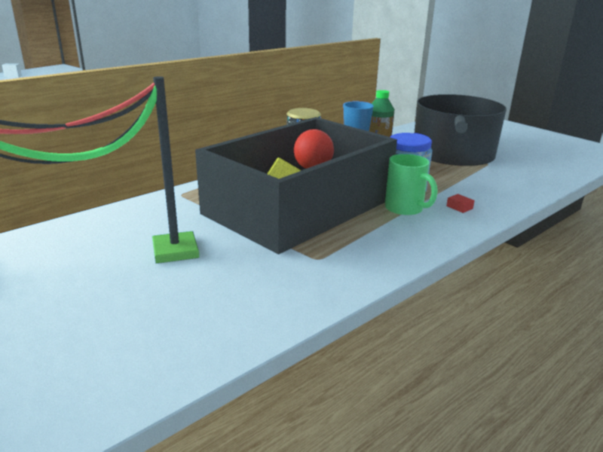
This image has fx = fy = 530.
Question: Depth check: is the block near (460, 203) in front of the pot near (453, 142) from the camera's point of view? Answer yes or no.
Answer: yes

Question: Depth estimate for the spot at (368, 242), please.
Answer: approximately 86.7 centimetres

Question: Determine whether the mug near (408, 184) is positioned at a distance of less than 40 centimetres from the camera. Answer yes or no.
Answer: no

